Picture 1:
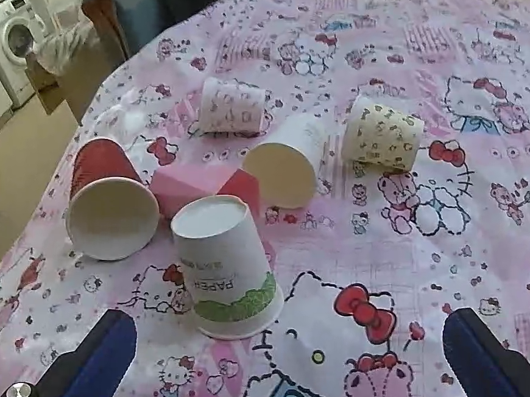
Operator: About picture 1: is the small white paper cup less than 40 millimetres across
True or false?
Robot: False
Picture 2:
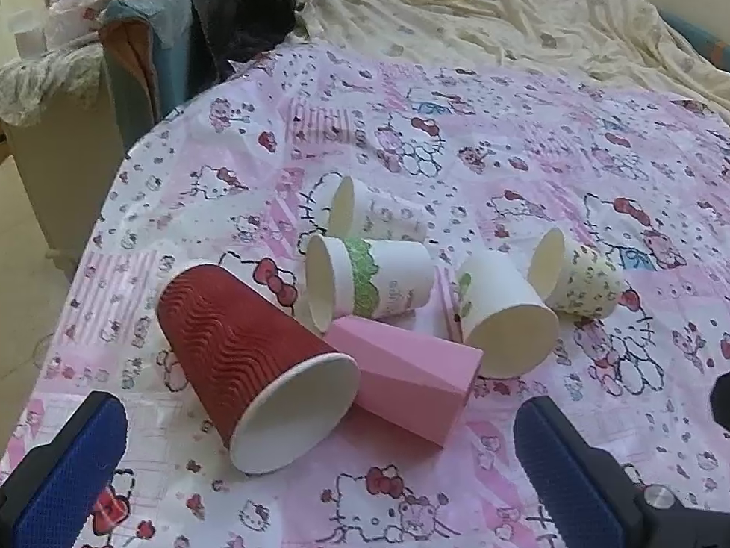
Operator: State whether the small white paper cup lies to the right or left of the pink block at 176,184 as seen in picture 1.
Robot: Right
